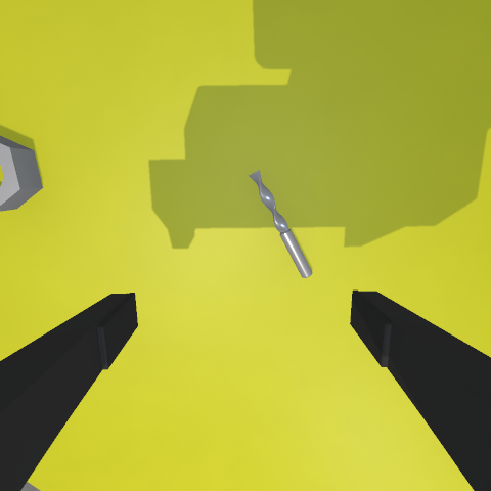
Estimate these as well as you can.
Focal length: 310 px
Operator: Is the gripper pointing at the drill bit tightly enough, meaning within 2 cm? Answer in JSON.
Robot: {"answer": false}
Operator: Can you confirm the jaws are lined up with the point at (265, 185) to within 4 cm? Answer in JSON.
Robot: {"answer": false}
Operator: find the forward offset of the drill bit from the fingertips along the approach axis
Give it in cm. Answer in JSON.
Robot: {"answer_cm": 6.8}
